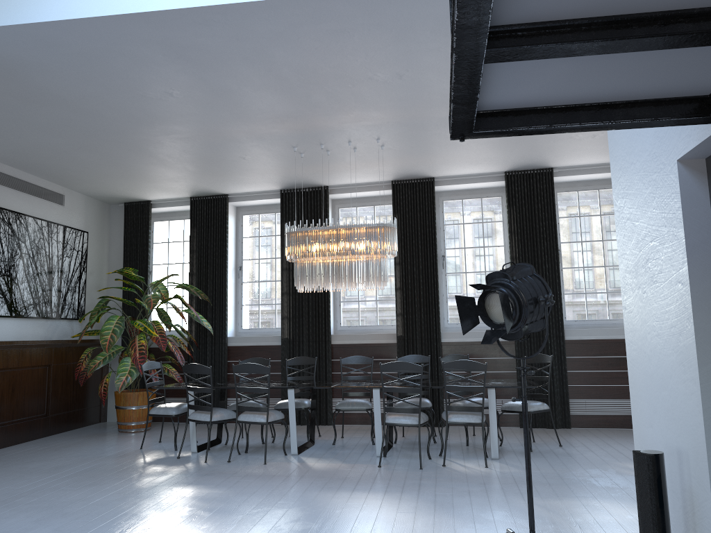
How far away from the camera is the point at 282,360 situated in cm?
857

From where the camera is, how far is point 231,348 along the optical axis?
29.0 feet

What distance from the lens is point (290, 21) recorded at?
416cm

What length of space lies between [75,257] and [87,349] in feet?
4.41

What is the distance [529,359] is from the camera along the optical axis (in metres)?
6.85

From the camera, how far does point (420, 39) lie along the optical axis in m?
4.45

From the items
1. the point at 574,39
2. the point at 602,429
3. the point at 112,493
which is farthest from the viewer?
the point at 602,429

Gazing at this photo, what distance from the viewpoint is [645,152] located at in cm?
297

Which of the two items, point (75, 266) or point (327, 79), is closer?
point (327, 79)

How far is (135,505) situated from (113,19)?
344 centimetres

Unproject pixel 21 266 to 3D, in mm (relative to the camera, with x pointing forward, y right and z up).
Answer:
(7505, -4078, -305)

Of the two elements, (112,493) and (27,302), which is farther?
(27,302)

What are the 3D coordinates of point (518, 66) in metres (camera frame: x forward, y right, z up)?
(1.82, 0.48, 0.52)

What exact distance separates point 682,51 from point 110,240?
920 cm

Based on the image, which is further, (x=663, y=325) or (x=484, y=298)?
(x=484, y=298)

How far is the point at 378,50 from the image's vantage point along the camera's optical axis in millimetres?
4607

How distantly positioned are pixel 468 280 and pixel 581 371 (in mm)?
1864

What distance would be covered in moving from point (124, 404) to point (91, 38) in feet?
17.3

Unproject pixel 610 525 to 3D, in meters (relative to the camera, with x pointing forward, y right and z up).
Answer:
(3.83, 1.59, -1.76)

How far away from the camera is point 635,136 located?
3105 mm

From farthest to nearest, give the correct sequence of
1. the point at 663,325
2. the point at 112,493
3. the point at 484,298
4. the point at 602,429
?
the point at 602,429 > the point at 112,493 > the point at 484,298 > the point at 663,325

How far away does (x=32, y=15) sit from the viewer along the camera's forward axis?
13.5 feet

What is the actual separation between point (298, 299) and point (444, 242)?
220cm
